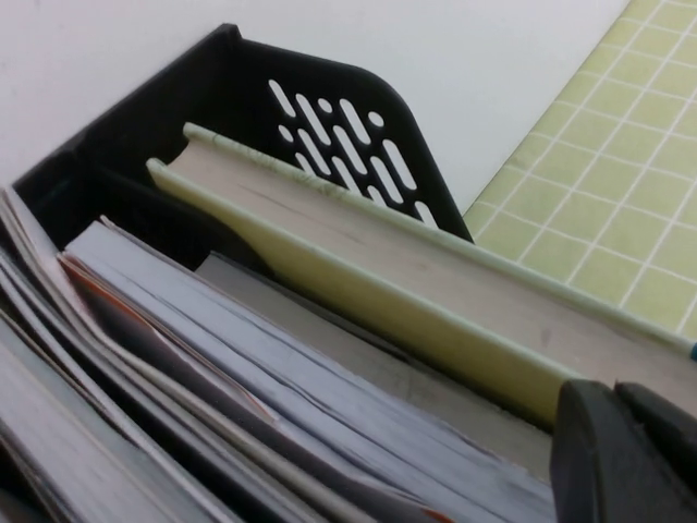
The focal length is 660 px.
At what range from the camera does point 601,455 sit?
0.294 ft

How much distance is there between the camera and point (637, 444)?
92mm

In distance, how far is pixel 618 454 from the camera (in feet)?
0.293

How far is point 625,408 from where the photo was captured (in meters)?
0.104

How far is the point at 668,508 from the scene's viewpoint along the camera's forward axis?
77mm

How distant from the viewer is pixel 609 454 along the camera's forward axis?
3.52 inches

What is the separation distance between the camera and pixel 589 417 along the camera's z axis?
0.100 meters
